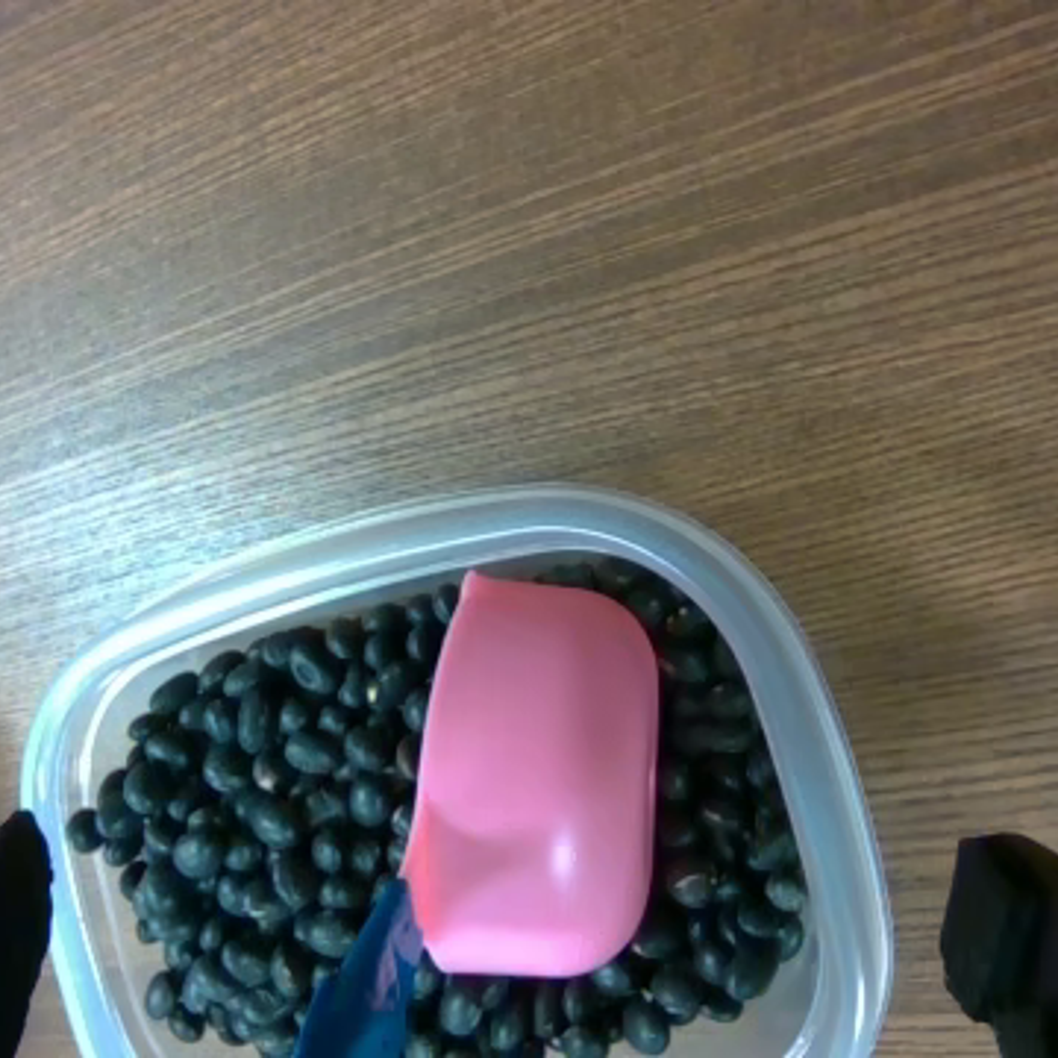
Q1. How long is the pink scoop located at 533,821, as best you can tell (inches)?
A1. 2.6 in

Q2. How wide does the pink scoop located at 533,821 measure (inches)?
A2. 1.6 in

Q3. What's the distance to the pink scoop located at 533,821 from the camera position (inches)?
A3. 6.2 in

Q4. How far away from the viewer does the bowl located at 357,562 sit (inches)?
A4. 6.9 in

